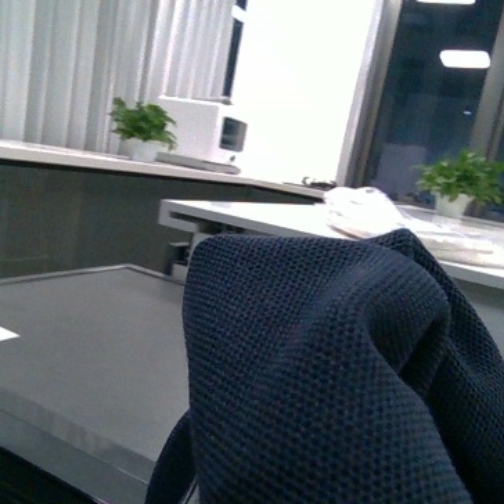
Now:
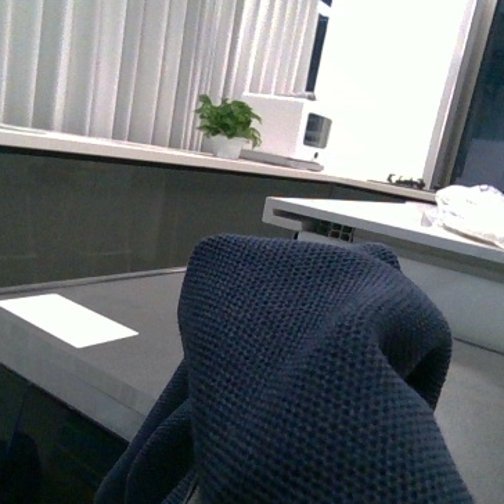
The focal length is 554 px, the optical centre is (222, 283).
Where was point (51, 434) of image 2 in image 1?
out of view
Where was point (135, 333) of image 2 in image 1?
[15, 335]
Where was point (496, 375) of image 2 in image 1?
hidden
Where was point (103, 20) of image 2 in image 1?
[10, 19]
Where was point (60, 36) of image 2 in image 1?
out of view
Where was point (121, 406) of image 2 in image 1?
out of view
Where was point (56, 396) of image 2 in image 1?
out of view
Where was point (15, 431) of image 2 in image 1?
out of view
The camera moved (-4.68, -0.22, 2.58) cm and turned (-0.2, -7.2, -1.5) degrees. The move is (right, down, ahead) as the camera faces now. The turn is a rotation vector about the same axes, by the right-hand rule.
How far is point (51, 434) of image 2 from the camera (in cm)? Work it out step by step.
Match in image 1: out of view, so can't triangulate
Depth by eye ≈ 34.9 cm
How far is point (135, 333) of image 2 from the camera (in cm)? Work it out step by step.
Match in image 1: (15, 335)
Lens distortion: small
With the camera's turn undone = (15, 335) rotated by (0.2, 7.2, 1.5) degrees = (90, 327)
Disparity in x = 90 − 135 = -45 px
Pixels from centre = 90 − 222 = -132 px
Depth = (focal length × move right − pixels from centre × move ahead) / disparity = (554 × (-4.68) − (-132) × 2.58) / (-45) = (-2592.72 − (-340.56)) / (-45) = -2252.16 / (-45) = 50.0 cm
